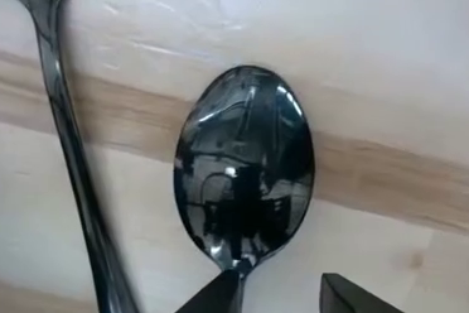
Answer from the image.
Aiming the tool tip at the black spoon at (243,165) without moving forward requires 0.010 metres to the left and 0.030 metres up.
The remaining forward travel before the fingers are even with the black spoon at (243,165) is 0.014 metres.
